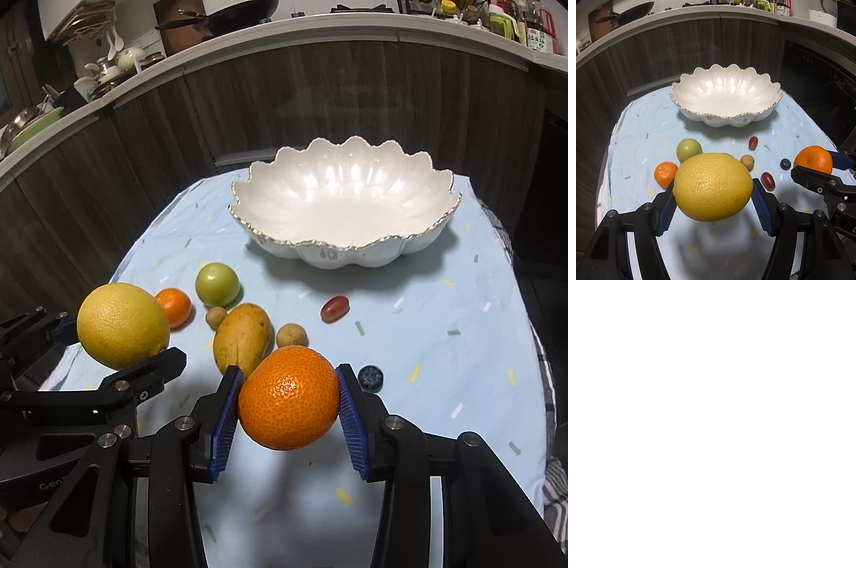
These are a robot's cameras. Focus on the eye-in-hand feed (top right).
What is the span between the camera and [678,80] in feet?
2.209

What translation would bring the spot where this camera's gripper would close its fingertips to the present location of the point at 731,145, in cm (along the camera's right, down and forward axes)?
(3.3, -3.1, 13.8)

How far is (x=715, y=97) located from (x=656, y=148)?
222 millimetres

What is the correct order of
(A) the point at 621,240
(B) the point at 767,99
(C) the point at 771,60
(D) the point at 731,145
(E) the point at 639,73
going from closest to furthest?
(A) the point at 621,240 → (D) the point at 731,145 → (B) the point at 767,99 → (E) the point at 639,73 → (C) the point at 771,60

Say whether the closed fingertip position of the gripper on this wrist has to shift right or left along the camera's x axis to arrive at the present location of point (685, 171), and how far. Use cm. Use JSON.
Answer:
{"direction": "left", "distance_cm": 1.9}

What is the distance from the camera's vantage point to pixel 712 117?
0.226 meters

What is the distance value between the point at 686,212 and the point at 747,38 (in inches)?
32.07

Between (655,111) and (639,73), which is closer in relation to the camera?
(655,111)

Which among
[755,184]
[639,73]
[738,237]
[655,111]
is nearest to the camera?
[755,184]

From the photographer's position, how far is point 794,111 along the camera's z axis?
1.058ft

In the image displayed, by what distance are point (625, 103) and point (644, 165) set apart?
2.162 feet

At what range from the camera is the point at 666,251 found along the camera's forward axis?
0.135 meters

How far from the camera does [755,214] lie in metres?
0.173

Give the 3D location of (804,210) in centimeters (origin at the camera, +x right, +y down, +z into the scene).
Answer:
(15.2, 11.8, 16.3)

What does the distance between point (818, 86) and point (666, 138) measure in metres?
0.717

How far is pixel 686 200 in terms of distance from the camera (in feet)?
0.236

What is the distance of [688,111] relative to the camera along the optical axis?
0.802 feet

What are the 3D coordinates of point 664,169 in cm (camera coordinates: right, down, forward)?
(-8.3, 4.6, 19.8)

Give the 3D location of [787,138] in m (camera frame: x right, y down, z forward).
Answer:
(0.163, -0.006, 0.269)

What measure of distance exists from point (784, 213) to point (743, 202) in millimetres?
30

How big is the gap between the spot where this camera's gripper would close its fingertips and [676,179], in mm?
55

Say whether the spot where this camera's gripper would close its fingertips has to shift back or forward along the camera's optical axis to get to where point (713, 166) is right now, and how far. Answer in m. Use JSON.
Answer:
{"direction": "back", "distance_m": 0.046}

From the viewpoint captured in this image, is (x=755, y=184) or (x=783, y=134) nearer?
(x=755, y=184)

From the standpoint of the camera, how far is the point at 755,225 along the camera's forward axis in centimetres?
16.1

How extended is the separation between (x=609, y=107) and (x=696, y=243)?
89.5cm

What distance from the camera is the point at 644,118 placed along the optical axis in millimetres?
337

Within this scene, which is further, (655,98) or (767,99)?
(655,98)
